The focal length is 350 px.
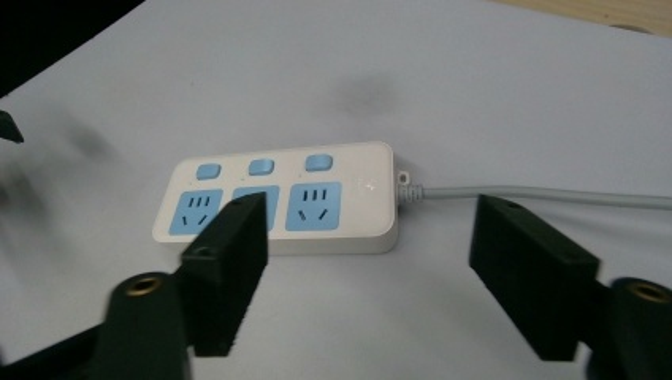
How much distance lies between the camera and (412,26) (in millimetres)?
332

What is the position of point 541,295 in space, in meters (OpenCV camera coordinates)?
(0.043, 0.022, 0.072)

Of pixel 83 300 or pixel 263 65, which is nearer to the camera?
pixel 83 300

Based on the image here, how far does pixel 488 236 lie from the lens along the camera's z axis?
0.091 metres

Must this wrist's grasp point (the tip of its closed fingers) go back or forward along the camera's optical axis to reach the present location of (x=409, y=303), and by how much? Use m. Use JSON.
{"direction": "forward", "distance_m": 0.089}

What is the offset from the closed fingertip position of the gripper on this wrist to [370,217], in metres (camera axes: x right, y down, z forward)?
(0.012, 0.010, 0.092)

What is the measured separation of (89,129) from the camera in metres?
0.367

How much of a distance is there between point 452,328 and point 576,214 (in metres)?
0.102

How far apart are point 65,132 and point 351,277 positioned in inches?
14.32

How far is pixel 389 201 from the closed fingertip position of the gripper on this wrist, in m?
0.098

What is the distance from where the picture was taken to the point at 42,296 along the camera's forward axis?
10.53 inches

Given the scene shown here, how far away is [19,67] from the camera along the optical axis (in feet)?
1.576

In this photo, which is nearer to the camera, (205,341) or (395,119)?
(205,341)

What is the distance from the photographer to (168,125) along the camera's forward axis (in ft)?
1.114

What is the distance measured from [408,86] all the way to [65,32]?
53.2 cm

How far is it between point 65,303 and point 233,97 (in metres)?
0.220

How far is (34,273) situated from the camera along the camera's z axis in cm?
28.2

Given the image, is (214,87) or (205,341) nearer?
(205,341)

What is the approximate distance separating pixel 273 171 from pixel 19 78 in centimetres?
47.1

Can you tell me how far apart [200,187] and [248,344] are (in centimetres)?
11.2

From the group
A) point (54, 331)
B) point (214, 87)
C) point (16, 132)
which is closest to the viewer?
point (54, 331)

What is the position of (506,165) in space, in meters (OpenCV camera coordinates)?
(0.116, -0.016, 0.233)

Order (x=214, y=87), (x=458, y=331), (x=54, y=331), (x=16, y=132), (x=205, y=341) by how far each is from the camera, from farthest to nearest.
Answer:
(x=214, y=87) → (x=16, y=132) → (x=54, y=331) → (x=458, y=331) → (x=205, y=341)

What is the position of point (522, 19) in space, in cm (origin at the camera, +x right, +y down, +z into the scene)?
(16.4, -15.0, 30.1)

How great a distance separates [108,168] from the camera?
32.7 centimetres

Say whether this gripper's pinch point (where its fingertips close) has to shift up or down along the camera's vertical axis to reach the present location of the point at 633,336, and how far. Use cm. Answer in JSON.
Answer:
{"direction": "down", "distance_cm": 1.6}

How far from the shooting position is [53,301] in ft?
0.861
